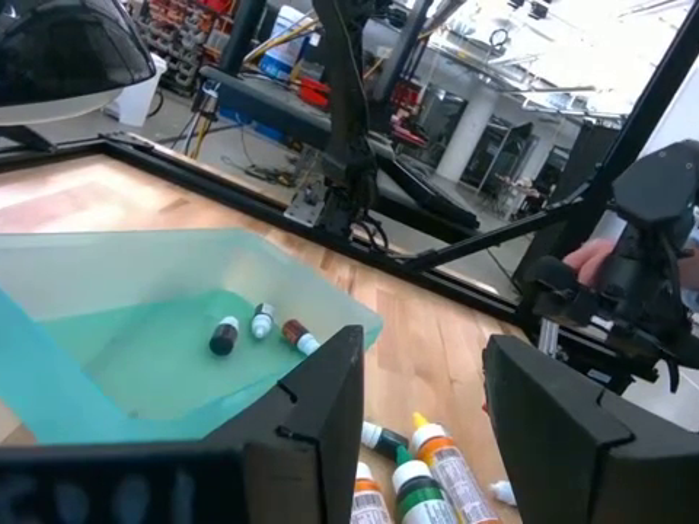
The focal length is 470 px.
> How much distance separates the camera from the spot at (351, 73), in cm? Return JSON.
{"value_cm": 61.6}
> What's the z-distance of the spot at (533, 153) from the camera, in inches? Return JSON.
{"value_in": 161.1}
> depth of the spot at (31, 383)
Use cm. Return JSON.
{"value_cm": 25.9}
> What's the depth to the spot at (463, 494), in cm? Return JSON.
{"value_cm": 29.3}
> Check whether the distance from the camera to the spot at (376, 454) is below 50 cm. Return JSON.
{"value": true}
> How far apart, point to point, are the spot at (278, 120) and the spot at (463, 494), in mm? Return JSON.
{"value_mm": 764}
